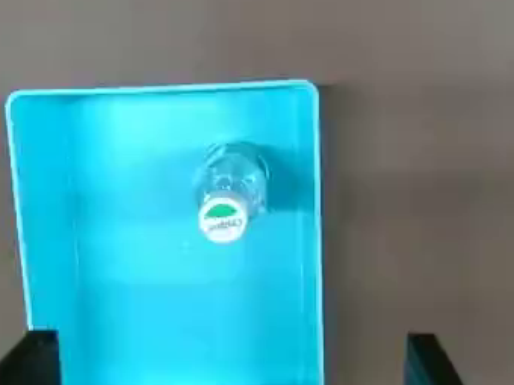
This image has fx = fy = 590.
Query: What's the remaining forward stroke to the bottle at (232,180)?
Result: 11.5 inches or so.
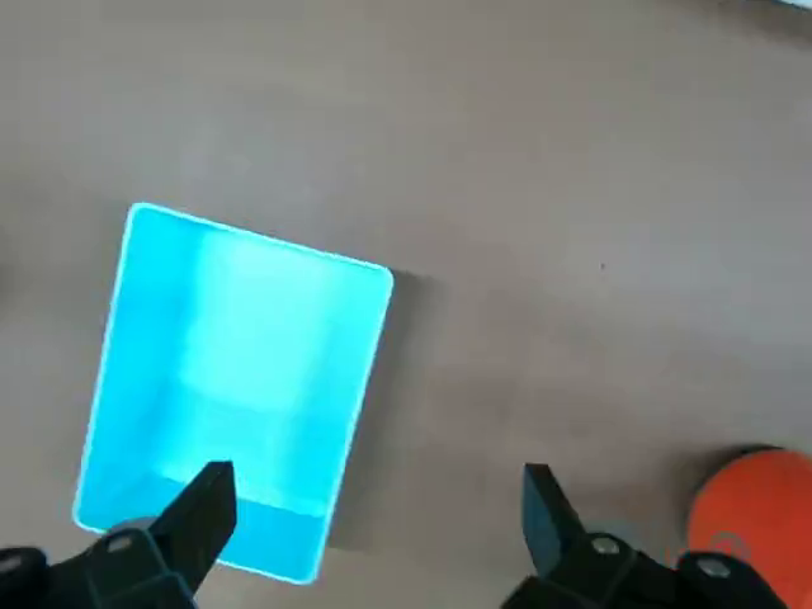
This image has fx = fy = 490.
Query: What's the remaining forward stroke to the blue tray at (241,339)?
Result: 15.1 inches or so.
